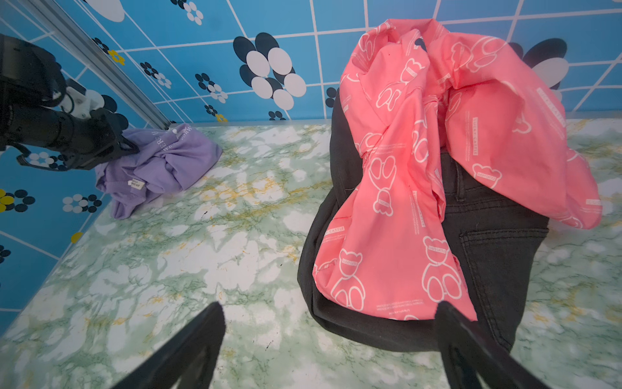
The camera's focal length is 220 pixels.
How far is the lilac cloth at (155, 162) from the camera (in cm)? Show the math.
True size ≈ 14.8 cm
Opposite edges: (139, 129), (170, 192)
Size in pixels = √((170 - 139)² + (192 - 129)²) = 70 px
Distance = focal length × true size / size in pixels = 220 × 14.8 / 70 = 46.5 cm
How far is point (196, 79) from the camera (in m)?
0.58
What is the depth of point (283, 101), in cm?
56.9
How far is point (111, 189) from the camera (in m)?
0.47
